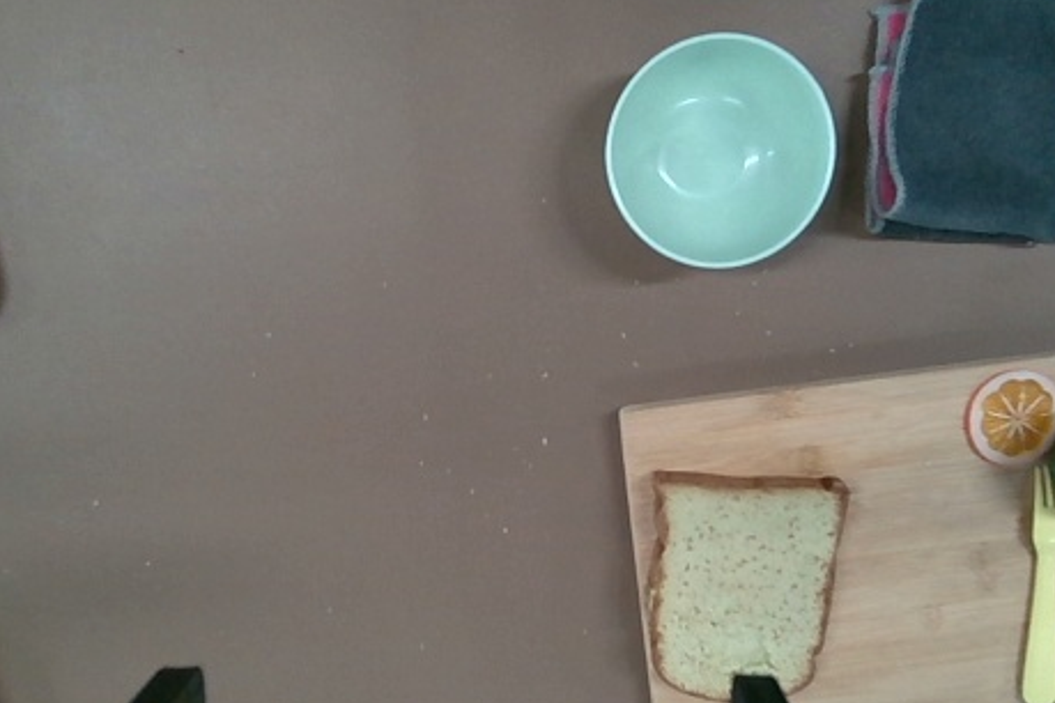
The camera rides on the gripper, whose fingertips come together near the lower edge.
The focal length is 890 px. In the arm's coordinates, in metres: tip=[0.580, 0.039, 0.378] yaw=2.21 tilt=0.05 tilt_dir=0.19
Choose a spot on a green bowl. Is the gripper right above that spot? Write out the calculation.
Green bowl: pixel (720, 143)
Where the gripper would land: (523, 370)
Error right in the picture ≈ 0.113 m
Error up in the picture ≈ 0.132 m
Picture right, in the arm's axes = (cos(yaw), sin(yaw)) = (cos(2.21), sin(2.21)) = (-0.597, 0.803)
Picture up, in the arm's axes = (-sin(yaw), cos(yaw)) = (-0.803, -0.597)
Move = error right * picture right + error up * picture up = 0.113 * (-0.597, 0.803) + 0.132 * (-0.803, -0.597) = (-0.173, 0.012) m
Target = tip + move = (0.580, 0.039) + (-0.173, 0.012) = (0.407, 0.051) m
Length of the move = sqrt((-0.173)^2 + 0.012^2) = 0.173 m
Lined up (within 0.02 m)? 0.173 >= 0.02, so no
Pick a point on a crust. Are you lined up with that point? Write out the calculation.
Crust: pixel (663, 481)
Where the gripper would land: (523, 370)
Error right in the picture ≈ 0.082 m
Error up in the picture ≈ -0.062 m
Picture right, in the arm's axes = (cos(yaw), sin(yaw)) = (cos(2.21), sin(2.21)) = (-0.597, 0.803)
Picture up, in the arm's axes = (-sin(yaw), cos(yaw)) = (-0.803, -0.597)
Move = error right * picture right + error up * picture up = 0.082 * (-0.597, 0.803) + (-0.062) * (-0.803, -0.597) = (0.001, 0.103) m
Target = tip + move = (0.580, 0.039) + (0.001, 0.103) = (0.581, 0.142) m
Length of the move = sqrt(0.001^2 + 0.103^2) = 0.103 m
Lined up (within 0.02 m)? 0.103 >= 0.02, so no
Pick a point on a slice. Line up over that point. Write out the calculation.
Slice: pixel (741, 584)
Where the gripper would land: (523, 370)
Error right in the picture ≈ 0.130 m
Error up in the picture ≈ -0.127 m
Picture right, in the arm's axes = (cos(yaw), sin(yaw)) = (cos(2.21), sin(2.21)) = (-0.597, 0.803)
Picture up, in the arm's axes = (-sin(yaw), cos(yaw)) = (-0.803, -0.597)
Move = error right * picture right + error up * picture up = 0.130 * (-0.597, 0.803) + (-0.127) * (-0.803, -0.597) = (0.024, 0.180) m
Target = tip + move = (0.580, 0.039) + (0.024, 0.180) = (0.604, 0.219) m
Length of the move = sqrt(0.024^2 + 0.180^2) = 0.182 m
Already lined up (within 0.02 m)? 0.182 >= 0.02, so no
